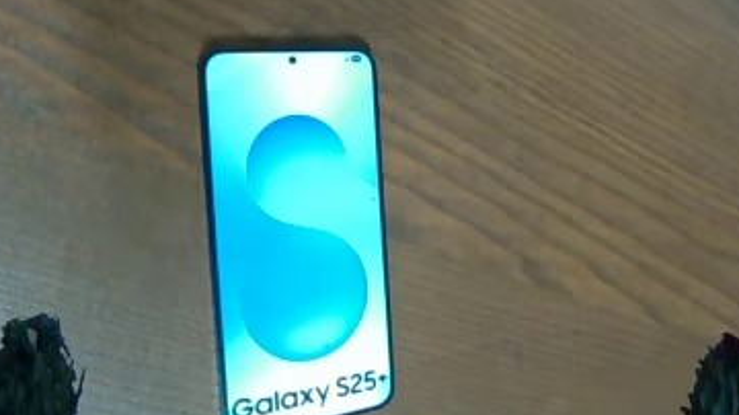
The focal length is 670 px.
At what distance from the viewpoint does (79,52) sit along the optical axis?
0.24m

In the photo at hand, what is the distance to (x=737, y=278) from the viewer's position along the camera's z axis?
1.336ft

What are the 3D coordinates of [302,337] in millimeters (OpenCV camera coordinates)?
(-27, 53, 281)

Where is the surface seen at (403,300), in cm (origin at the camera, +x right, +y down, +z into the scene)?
(1.6, 4.2, 31.1)

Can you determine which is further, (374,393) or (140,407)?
(374,393)

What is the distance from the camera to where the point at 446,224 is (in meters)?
0.32

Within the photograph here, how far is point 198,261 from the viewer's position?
27.0 cm

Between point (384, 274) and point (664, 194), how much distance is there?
183 millimetres

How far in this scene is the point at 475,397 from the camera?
331mm

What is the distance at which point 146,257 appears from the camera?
262 millimetres

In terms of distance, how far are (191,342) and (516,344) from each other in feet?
0.52

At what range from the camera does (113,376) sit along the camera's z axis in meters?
0.26

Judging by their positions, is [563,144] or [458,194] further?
[563,144]

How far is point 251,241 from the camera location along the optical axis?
0.27 metres

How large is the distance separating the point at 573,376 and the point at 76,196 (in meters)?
0.26

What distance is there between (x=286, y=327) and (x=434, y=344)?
0.255 feet

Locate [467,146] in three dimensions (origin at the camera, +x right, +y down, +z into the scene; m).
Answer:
(0.047, -0.029, 0.318)

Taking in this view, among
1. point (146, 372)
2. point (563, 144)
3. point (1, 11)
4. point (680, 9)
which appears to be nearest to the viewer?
point (1, 11)

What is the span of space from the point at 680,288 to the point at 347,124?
0.23 metres

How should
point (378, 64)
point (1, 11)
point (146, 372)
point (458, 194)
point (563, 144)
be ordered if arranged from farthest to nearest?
point (563, 144) > point (458, 194) > point (378, 64) > point (146, 372) > point (1, 11)

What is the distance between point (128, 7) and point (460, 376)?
222mm

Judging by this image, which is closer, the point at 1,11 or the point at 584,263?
the point at 1,11

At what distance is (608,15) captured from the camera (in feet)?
1.15
